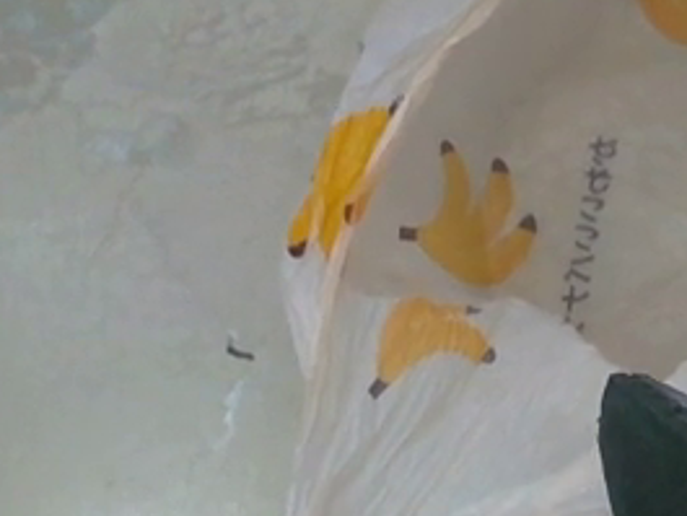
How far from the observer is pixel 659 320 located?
0.43m

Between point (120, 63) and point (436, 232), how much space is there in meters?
0.19

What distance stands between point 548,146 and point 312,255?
146 millimetres

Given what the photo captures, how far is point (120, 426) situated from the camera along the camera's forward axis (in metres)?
0.48

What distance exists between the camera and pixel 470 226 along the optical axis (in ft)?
1.49

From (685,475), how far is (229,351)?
36.6 centimetres

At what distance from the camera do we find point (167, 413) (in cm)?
47.2

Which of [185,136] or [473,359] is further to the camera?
[185,136]

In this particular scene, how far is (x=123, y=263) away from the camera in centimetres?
49.6

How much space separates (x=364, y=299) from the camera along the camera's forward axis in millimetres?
361

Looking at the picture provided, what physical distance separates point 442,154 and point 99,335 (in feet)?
0.55

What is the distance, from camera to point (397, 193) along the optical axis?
0.38 metres

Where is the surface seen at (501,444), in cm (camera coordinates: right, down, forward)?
(4.3, 5.2, 31.9)

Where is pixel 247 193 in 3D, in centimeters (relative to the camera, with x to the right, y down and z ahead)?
(-4.2, -2.8, 48.9)

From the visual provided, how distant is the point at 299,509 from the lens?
0.32 meters

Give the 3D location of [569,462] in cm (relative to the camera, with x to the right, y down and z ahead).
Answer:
(5.8, 5.3, 29.9)

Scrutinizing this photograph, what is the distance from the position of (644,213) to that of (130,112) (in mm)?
231

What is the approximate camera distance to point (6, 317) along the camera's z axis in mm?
503

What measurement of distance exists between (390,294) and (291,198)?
0.390 feet
